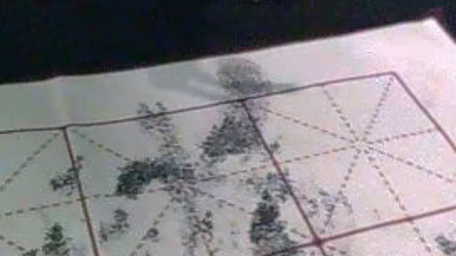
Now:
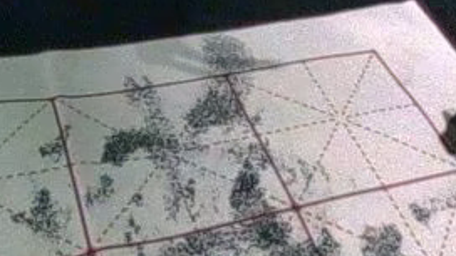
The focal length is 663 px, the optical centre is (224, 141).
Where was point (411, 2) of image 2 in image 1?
[431, 21]
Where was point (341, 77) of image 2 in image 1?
[360, 101]
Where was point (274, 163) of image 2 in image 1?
[294, 193]
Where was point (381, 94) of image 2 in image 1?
[403, 119]
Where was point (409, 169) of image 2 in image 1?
[435, 199]
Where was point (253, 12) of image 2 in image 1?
[269, 33]
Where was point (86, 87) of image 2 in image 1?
[98, 115]
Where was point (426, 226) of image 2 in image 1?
out of view
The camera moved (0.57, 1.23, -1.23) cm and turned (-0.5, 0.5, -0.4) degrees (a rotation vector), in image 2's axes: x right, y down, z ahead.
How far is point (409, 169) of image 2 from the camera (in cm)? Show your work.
In image 1: (435, 199)
Lens distortion: small
Without the rotation = (435, 199) rotated by (0.5, -0.5, 0.4) degrees = (428, 194)
Shift in y = 194 - 169 = 25 px
Pixels from centre = 194 - 141 = 53 px
Depth = (focal length * move down - pixels from centre * move ahead) / shift = (663 * 1.23 - 53 * (-1.23)) / 25 = (815.49 - (-65.19)) / 25 = 880.68 / 25 = 35.2 cm
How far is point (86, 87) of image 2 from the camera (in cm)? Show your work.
In image 1: (98, 115)
Lens distortion: small
Without the rotation = (98, 115) rotated by (0.5, -0.5, 0.4) degrees = (92, 108)
Shift in y = 108 - 87 = 21 px
Pixels from centre = 108 - 141 = -33 px
Depth = (focal length * move down - pixels from centre * move ahead) / shift = (663 * 1.23 - (-33) * (-1.23)) / 21 = (815.49 - 40.59) / 21 = 774.9 / 21 = 36.9 cm
